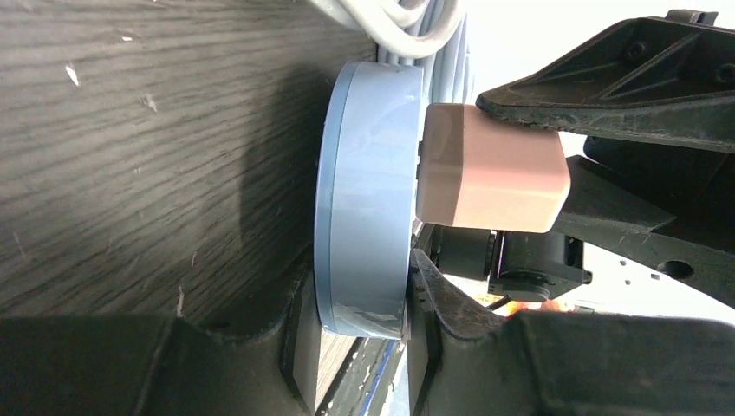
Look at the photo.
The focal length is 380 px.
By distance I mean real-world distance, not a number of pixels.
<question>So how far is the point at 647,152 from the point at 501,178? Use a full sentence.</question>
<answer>The Euclidean distance from the point at 647,152 to the point at 501,178 measures 8.7 cm.</answer>
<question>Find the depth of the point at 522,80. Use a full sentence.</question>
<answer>Looking through the camera, the point at 522,80 is about 13.0 cm away.</answer>
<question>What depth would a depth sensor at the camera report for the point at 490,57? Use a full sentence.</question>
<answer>From where the picture was taken, the point at 490,57 is about 59.7 cm away.</answer>
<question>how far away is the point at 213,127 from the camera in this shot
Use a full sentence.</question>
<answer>The z-distance from the camera to the point at 213,127 is 9.8 cm.</answer>
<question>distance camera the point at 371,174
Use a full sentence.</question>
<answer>The point at 371,174 has a depth from the camera of 10.4 cm.</answer>
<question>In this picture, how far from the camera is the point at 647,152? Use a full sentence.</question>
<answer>The distance from the camera to the point at 647,152 is 15.2 cm.</answer>
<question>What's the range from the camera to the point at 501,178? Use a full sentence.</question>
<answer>The distance from the camera to the point at 501,178 comes out to 11.1 cm.</answer>
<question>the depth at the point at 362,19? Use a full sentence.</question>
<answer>Looking through the camera, the point at 362,19 is about 9.6 cm away.</answer>
